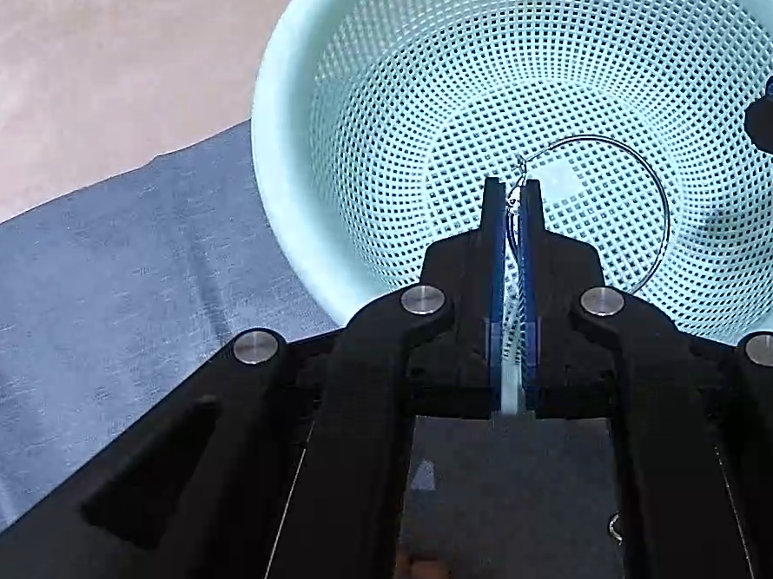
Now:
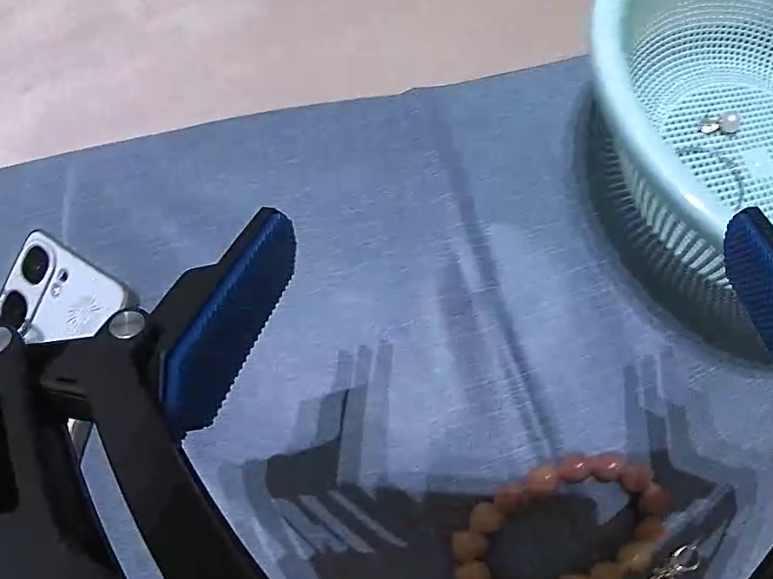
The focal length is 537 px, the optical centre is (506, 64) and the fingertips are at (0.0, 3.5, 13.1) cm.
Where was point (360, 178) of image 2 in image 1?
[122, 266]
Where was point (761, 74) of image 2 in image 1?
[561, 61]
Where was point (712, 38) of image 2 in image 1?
[491, 29]
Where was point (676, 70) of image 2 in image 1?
[445, 79]
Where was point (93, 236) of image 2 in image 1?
out of view
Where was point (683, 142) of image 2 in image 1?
[456, 171]
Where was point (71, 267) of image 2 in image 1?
out of view
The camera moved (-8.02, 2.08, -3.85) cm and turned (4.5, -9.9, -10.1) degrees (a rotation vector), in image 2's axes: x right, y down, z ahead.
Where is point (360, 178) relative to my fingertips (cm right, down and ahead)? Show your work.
In image 1: (122, 266)
Lens distortion: too large to triangulate
Estimated depth ≈ 22.6 cm
Right of the camera ≈ -6.5 cm
Down from the camera ≈ 5.0 cm
Offset = (right, down, depth) − fingertips = (-6.5, 5.0, 22.6) − (0.0, 3.5, 13.1) = (-6.5, 1.5, 9.5) cm
Between the fingers? no
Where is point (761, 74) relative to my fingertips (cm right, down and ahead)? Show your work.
In image 1: (561, 61)
Lens distortion: too large to triangulate
Estimated depth ≈ 29.0 cm
Right of the camera ≈ 14.9 cm
Down from the camera ≈ 0.6 cm
Offset = (right, down, depth) − fingertips = (14.9, 0.6, 29.0) − (0.0, 3.5, 13.1) = (14.9, -2.9, 15.9) cm
Between the fingers? no
